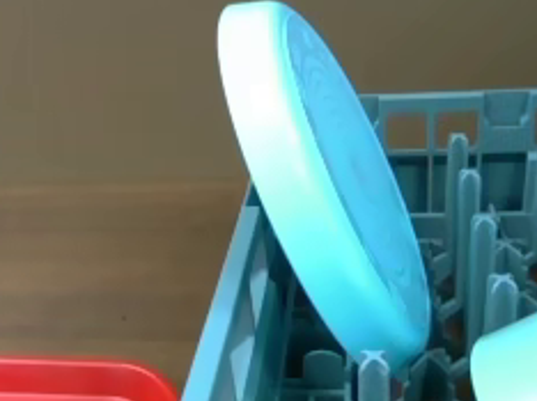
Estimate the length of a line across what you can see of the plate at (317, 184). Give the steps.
Actual span ≈ 15.6 cm
Edges: (249, 2), (401, 366)
Span in pixels = √((401 - 249)² + (366 - 2)²) = 394 px
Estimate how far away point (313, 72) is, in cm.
31.8
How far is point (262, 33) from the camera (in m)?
0.287
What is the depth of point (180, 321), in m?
0.453
